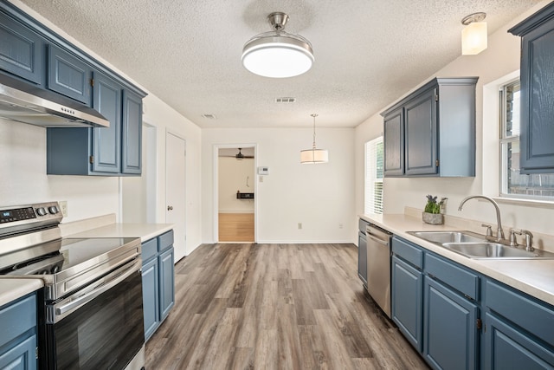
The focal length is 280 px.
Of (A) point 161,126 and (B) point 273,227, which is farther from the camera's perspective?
(B) point 273,227

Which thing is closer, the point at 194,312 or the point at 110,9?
the point at 110,9

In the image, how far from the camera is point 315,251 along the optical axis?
517 centimetres

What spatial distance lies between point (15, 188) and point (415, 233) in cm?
294

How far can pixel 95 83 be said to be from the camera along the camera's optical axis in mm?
2119

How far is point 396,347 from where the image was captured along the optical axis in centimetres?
225

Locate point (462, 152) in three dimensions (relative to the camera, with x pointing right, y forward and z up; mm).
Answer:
(1606, 2385, 277)

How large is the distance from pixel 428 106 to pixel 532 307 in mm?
1827

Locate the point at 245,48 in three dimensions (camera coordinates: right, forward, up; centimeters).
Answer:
(-20, 175, 87)

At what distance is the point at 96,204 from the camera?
259cm

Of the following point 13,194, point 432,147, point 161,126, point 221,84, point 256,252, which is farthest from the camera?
point 256,252

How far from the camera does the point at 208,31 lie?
211 centimetres

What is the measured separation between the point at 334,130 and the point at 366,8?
399 cm

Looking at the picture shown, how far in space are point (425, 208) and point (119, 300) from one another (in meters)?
2.88

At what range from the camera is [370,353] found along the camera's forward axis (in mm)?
2160

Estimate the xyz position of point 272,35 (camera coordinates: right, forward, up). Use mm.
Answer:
(-29, 1673, 904)

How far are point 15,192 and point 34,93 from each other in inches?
32.4

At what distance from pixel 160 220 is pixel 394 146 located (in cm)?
319

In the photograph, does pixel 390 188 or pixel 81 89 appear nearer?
pixel 81 89

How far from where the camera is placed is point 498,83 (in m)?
2.18

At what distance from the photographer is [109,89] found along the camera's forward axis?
7.46 feet

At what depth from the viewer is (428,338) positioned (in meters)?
1.93

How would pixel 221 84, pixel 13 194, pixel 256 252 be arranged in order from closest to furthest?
1. pixel 13 194
2. pixel 221 84
3. pixel 256 252
